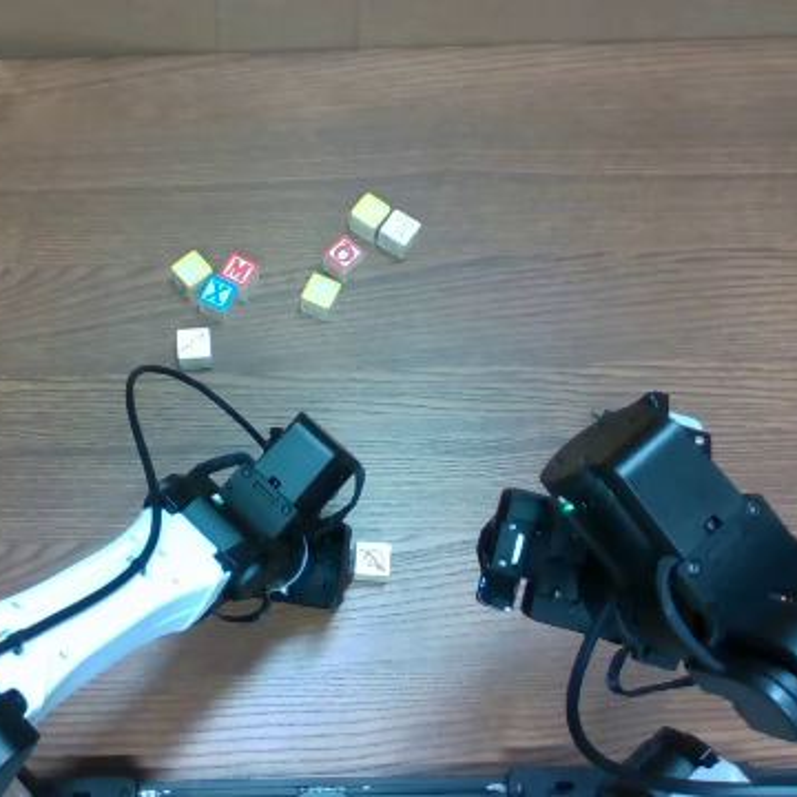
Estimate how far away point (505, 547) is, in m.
0.553
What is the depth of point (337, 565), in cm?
75.8
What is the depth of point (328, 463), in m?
0.663
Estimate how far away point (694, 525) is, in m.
0.413
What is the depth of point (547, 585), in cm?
53.3
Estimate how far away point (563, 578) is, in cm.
53.5
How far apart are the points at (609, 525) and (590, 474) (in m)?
0.026
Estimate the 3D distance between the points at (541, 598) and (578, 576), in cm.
2.4
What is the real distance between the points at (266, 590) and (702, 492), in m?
0.379
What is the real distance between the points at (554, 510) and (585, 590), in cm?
4.4
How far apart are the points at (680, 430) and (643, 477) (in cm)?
2.6
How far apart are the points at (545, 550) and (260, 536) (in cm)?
17.0
